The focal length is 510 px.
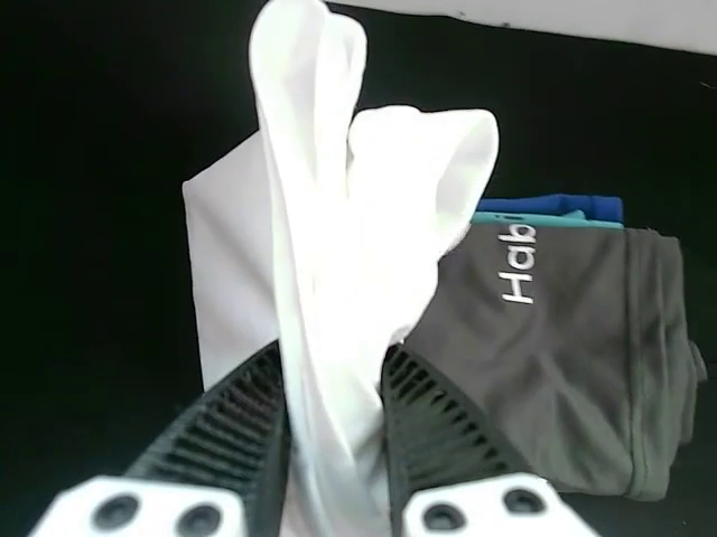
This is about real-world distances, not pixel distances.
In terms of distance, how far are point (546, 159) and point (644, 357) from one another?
162 millimetres

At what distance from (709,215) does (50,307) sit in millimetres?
454

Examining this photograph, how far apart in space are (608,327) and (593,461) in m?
0.071

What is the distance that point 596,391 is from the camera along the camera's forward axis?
0.893 feet

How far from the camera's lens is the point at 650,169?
14.86 inches

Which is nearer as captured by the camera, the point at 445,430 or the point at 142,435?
the point at 445,430

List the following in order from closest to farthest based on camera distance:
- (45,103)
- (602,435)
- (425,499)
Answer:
(425,499) → (602,435) → (45,103)

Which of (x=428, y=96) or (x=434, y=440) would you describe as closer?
(x=434, y=440)

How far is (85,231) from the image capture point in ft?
1.078

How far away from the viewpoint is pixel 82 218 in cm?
33.0

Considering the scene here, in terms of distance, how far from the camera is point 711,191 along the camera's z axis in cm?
37.6

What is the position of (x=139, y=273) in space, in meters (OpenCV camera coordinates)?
(-0.135, 0.008, 0.324)

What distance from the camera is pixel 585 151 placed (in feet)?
1.237

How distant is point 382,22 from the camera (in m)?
0.392

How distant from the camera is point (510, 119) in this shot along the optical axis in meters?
0.378

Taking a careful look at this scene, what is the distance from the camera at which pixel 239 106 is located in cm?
35.8

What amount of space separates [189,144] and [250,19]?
0.108m

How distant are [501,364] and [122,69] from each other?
0.319 meters

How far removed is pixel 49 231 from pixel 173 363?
4.64 inches

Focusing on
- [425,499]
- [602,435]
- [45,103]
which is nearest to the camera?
[425,499]

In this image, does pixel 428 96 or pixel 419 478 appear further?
pixel 428 96

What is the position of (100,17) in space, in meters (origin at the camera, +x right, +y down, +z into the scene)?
(-0.182, -0.175, 0.368)

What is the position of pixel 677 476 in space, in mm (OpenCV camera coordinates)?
(205, 136, 320)
